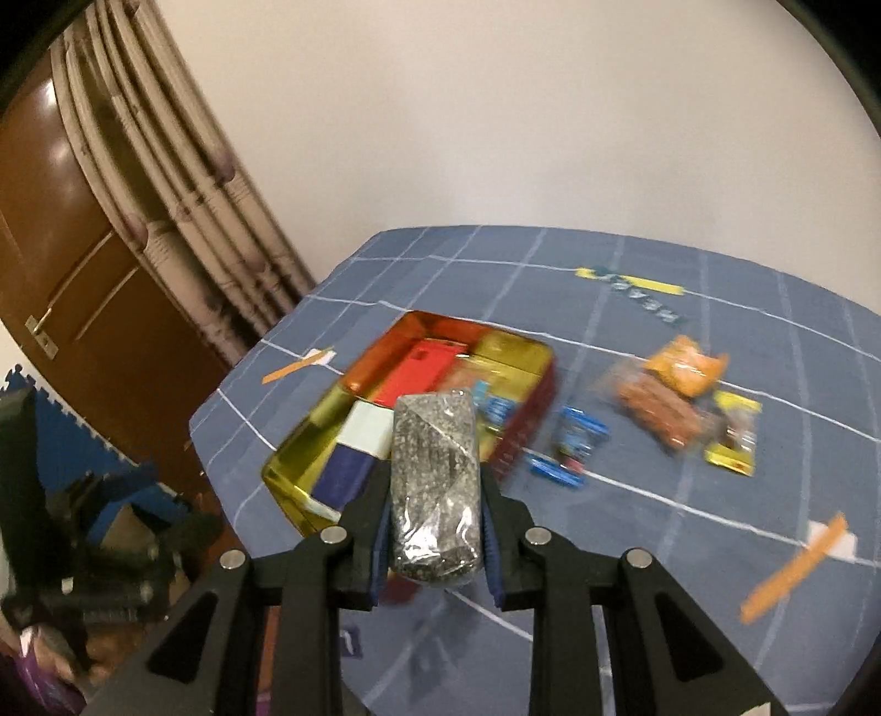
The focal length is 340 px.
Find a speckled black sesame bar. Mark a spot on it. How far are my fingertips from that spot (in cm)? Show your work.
Where the fingertips would meet: pixel (437, 474), depth ≈ 12.9 cm
Speckled black sesame bar: pixel (436, 484), depth ≈ 9.7 cm
Ahead = object depth - fingertip depth = 9.7 - 12.9 = -3.2 cm
Right of the fingertips ≈ -0.1 cm
Down from the fingertips ≈ -0.6 cm
Straight-line distance = √(ahead² + right² + down²) = √((-3.2)² + (-0.1)² + (-0.6)²) = 3.3 cm
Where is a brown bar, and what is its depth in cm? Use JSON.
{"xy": [656, 413], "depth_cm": 21.7}
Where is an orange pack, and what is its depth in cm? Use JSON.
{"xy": [685, 372], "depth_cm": 22.2}
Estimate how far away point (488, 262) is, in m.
0.47
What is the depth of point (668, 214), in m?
0.34
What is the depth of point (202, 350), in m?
0.93
